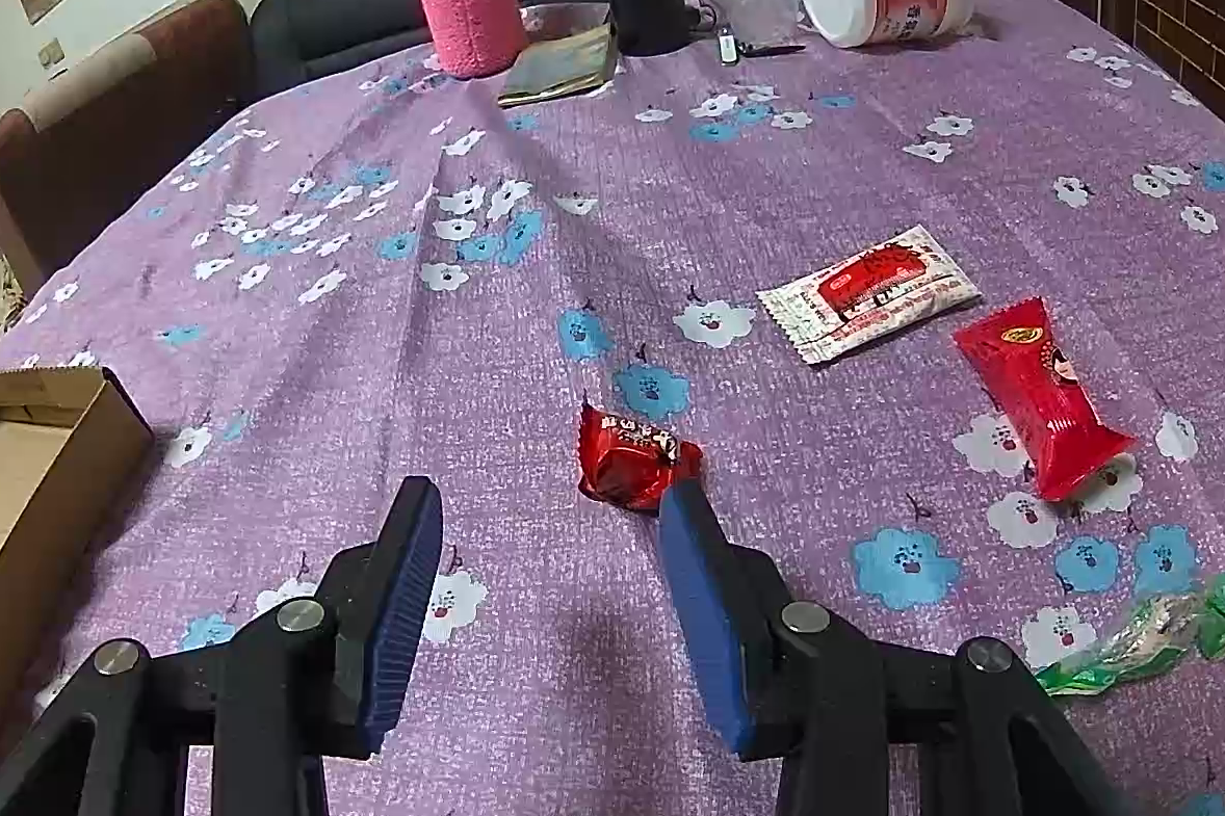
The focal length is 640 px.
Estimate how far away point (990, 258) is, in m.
0.194
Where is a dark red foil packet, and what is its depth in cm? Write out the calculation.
Position in the image: (628, 461)
Edges: (618, 505), (646, 424)
Apparent size = √((646 - 618)² + (505 - 424)²) = 86 px
Real size ≈ 2.2 cm
Distance from the camera = focal length × real size / apparent size = 640 × 2.2 / 86 = 16.4 cm
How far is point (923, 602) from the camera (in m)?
0.121
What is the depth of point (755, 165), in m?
0.281
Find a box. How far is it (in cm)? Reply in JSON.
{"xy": [27, 451], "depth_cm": 26.0}
